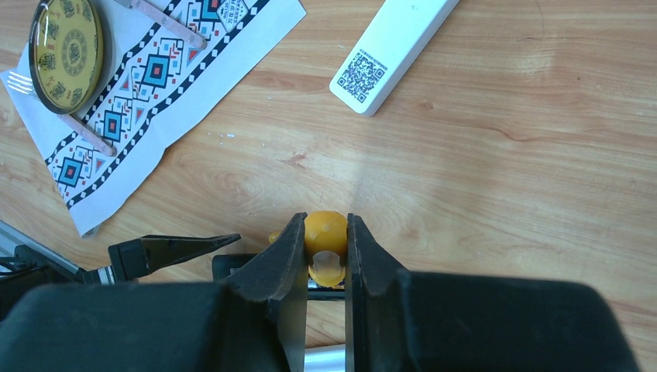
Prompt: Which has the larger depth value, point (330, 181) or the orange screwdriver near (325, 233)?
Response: Point (330, 181).

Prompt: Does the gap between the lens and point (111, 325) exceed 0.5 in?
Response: Yes.

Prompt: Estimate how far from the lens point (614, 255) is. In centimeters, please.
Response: 18.6 cm.

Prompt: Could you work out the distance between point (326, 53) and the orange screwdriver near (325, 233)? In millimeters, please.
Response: 181 mm.

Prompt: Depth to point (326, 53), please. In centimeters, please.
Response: 26.0 cm.

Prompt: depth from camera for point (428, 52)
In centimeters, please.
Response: 22.5 cm.

